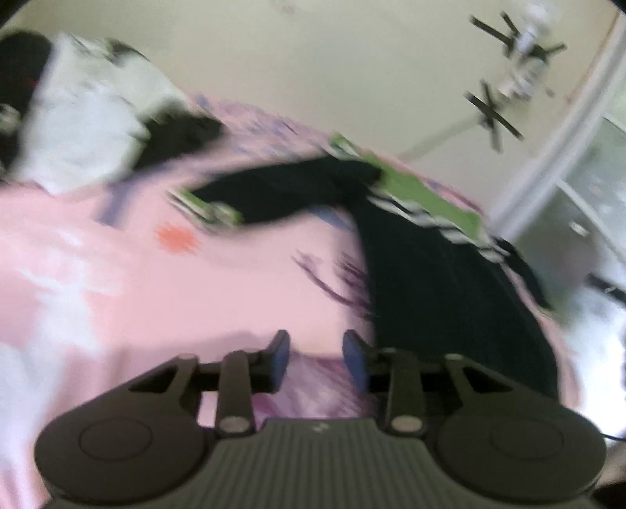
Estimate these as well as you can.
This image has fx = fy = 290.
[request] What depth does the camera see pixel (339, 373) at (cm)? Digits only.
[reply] 18.8
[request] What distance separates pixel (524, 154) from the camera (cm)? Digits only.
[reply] 61.0
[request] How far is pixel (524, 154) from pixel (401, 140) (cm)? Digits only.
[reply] 39.5
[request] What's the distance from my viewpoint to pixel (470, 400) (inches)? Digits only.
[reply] 2.5
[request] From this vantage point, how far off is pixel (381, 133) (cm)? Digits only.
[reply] 54.0
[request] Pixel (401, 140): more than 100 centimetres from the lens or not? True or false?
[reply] False
